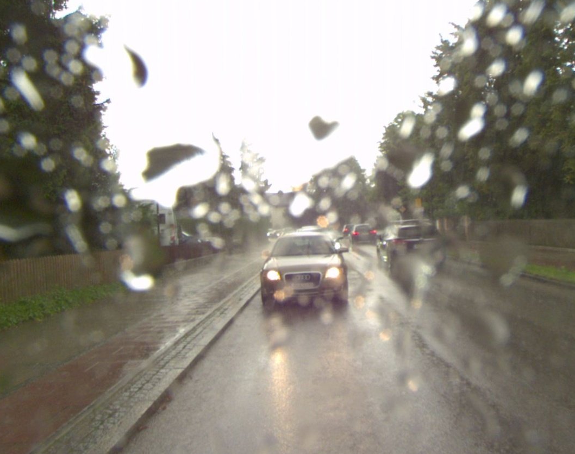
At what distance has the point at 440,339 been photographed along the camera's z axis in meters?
6.79

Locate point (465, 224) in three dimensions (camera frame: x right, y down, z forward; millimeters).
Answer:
(10004, -138, 27100)

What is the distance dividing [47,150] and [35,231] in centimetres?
527

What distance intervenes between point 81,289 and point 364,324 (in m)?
6.38

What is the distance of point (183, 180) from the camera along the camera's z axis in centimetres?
3975

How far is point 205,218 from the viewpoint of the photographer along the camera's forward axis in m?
33.1

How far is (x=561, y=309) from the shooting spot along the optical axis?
829cm

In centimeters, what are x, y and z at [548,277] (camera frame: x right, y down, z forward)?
(616, 118, 1129)

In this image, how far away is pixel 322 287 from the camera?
913cm

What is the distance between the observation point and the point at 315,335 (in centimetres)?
744

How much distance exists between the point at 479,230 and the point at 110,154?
18.3 meters

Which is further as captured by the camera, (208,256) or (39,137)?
(208,256)

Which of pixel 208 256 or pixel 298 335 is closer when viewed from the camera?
pixel 298 335

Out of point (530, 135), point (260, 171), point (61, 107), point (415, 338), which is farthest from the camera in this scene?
point (260, 171)

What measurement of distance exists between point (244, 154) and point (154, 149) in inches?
1374

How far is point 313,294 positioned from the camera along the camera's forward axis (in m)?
9.09

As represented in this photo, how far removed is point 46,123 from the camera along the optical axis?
850 cm

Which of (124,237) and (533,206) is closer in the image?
(124,237)

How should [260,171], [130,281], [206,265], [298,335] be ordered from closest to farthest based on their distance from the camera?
[298,335] → [130,281] → [206,265] → [260,171]

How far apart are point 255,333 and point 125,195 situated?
6939 mm

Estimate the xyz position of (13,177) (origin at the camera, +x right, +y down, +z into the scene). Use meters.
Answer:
(-4.34, -0.79, 8.15)

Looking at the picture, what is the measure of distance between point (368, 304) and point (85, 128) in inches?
242

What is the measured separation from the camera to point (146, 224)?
1418 cm
